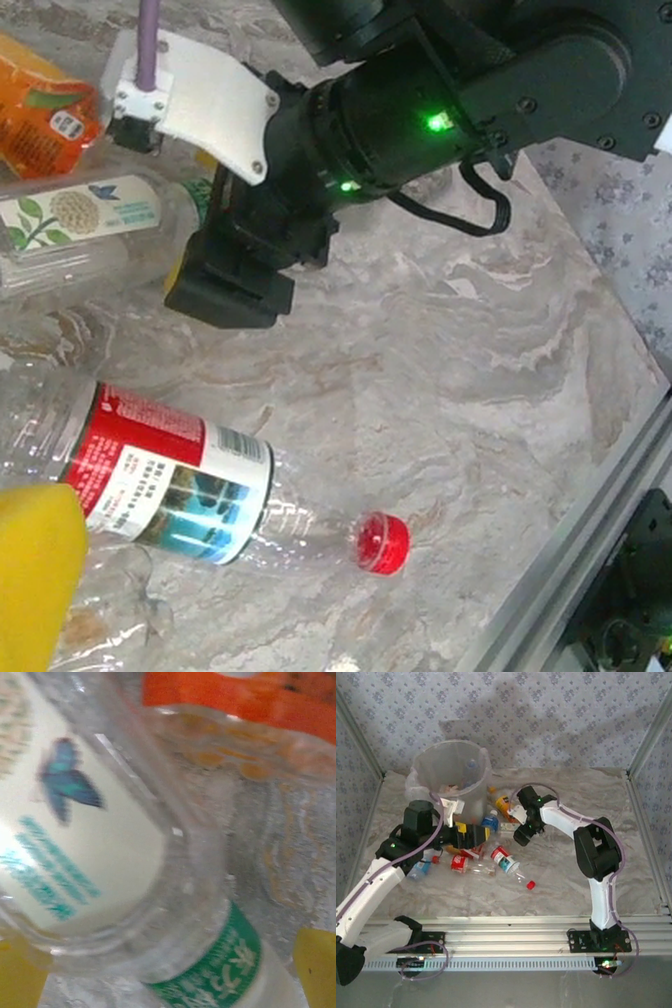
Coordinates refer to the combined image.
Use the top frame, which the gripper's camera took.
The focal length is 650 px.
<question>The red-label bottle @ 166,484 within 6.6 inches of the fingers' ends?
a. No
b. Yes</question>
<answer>a</answer>
